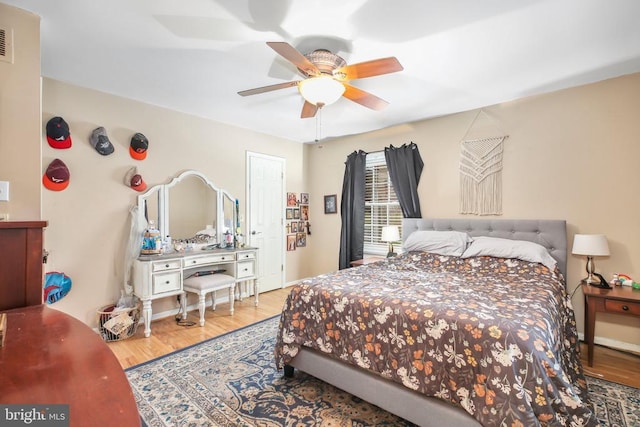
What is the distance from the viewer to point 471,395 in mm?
1453

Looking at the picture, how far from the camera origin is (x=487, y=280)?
249 centimetres

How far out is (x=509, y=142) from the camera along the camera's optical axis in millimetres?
3320

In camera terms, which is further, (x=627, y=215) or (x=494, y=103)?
(x=494, y=103)

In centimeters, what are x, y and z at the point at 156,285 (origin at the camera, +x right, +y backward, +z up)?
(-168, -309, -74)

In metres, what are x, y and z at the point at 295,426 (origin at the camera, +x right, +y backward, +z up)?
(-0.15, -1.79, -1.27)

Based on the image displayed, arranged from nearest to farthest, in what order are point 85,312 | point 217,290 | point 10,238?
1. point 10,238
2. point 85,312
3. point 217,290

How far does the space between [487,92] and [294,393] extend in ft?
10.7

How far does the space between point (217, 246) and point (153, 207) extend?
90 centimetres

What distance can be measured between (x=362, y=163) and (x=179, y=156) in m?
2.54

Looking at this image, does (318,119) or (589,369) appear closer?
(589,369)

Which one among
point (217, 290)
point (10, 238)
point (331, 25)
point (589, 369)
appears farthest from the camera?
point (217, 290)

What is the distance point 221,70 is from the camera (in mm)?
2633

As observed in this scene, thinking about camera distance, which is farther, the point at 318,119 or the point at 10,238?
the point at 318,119

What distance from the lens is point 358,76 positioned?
213 centimetres

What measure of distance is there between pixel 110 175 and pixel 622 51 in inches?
185

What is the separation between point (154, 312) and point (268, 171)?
2.44m

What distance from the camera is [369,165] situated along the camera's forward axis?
15.1 ft

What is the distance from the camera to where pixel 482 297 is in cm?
197

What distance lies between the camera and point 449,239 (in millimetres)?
3348

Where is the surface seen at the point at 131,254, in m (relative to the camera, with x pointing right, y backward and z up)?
(-2.02, -3.21, -0.44)

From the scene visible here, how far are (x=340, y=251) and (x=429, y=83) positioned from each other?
2700mm

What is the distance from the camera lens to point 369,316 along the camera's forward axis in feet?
6.15
